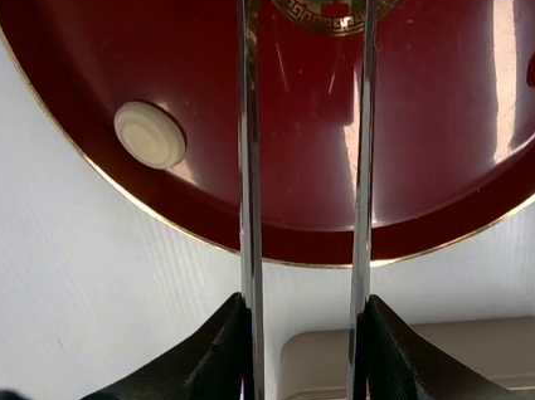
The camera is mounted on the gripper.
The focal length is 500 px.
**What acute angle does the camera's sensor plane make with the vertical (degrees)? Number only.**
67

